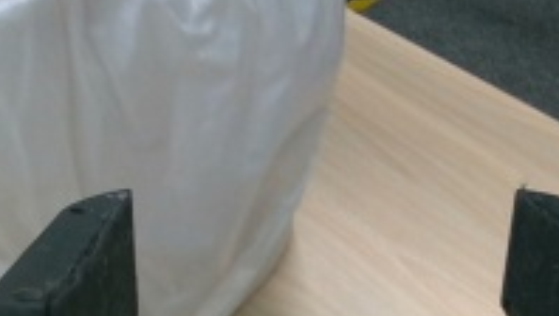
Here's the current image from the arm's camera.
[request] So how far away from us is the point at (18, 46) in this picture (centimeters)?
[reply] 15.5 centimeters
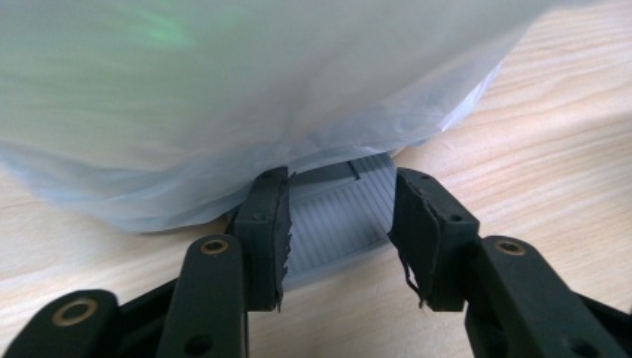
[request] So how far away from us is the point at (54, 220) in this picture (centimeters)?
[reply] 11.9 centimeters
